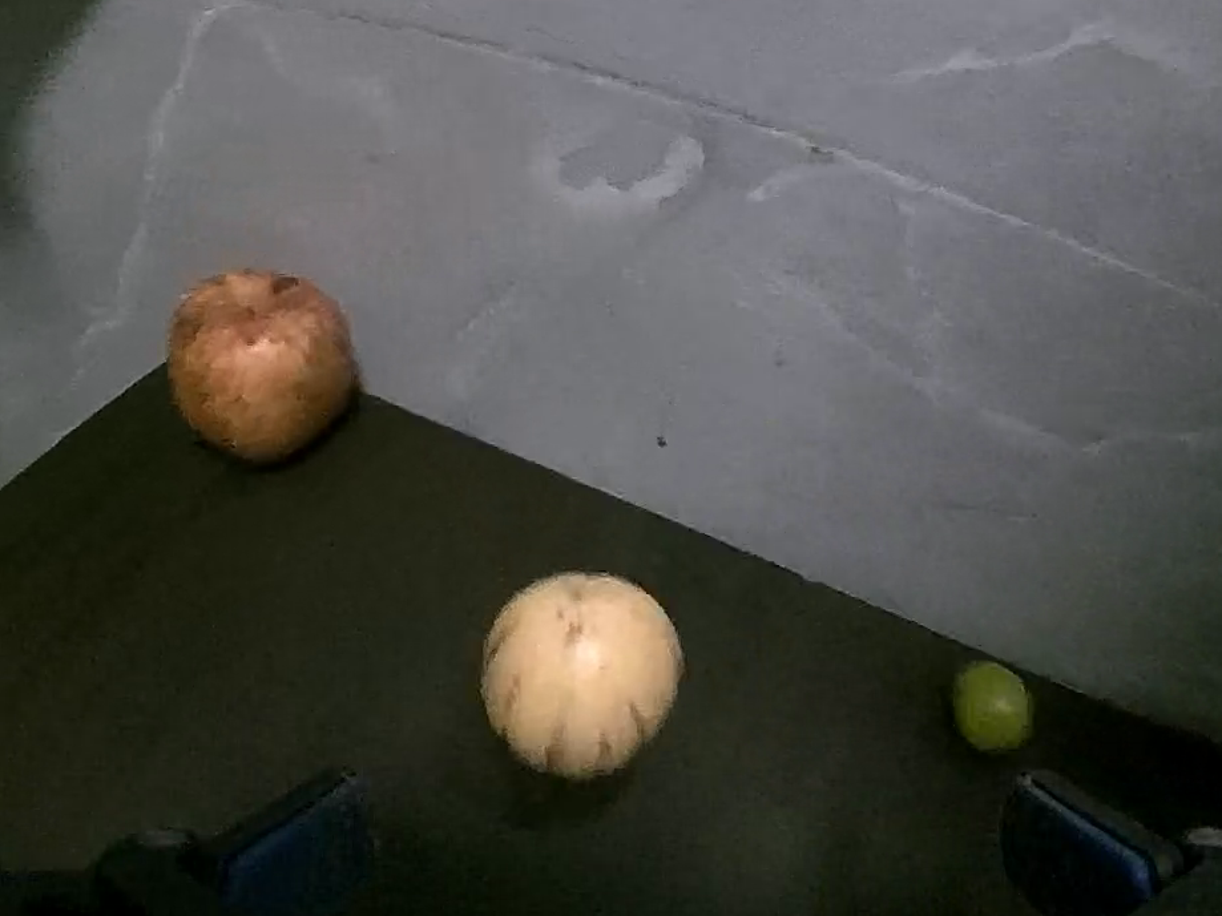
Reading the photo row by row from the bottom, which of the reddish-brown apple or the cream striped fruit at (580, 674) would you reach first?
the cream striped fruit
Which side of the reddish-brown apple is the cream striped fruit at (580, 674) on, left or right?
right
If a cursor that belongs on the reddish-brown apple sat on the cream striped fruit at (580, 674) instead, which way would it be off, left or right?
right
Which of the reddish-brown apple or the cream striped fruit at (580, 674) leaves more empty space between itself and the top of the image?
the cream striped fruit
